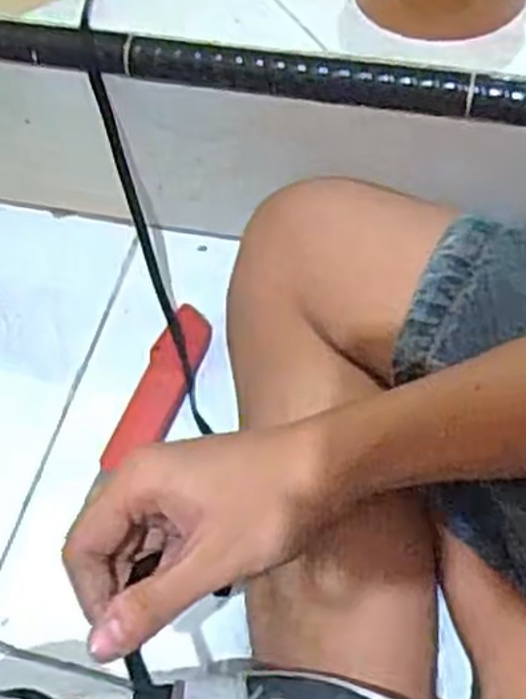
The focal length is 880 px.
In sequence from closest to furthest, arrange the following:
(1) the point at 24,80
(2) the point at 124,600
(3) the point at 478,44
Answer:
(2) the point at 124,600 → (3) the point at 478,44 → (1) the point at 24,80

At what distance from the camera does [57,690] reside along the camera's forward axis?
0.494 meters

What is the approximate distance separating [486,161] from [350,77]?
0.300ft

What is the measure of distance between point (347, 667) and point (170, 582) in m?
0.108

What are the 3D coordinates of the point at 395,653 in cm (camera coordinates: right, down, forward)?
(6.1, 13.9, 42.1)

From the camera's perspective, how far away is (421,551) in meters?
0.425

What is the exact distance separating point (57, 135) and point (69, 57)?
6.9 cm

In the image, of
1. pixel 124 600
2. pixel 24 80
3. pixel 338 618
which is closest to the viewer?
pixel 124 600

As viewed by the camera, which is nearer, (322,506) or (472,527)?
(322,506)

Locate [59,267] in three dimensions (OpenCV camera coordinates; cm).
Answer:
(-14.3, -5.9, 62.1)

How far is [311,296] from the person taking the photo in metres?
0.470

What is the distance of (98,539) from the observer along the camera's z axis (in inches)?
14.86

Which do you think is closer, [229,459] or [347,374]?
[229,459]

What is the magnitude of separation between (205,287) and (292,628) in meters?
0.267

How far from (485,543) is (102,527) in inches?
6.97

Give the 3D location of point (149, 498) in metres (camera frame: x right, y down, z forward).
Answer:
(-0.047, 0.061, 0.377)

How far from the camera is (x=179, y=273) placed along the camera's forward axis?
0.628 meters

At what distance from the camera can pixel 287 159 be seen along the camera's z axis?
0.537m

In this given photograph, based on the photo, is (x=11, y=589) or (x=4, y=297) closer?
(x=11, y=589)

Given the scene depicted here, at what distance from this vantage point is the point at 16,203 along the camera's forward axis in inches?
25.70

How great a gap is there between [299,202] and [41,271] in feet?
0.725

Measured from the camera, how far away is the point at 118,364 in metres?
0.582

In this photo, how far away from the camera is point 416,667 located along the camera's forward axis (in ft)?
1.395
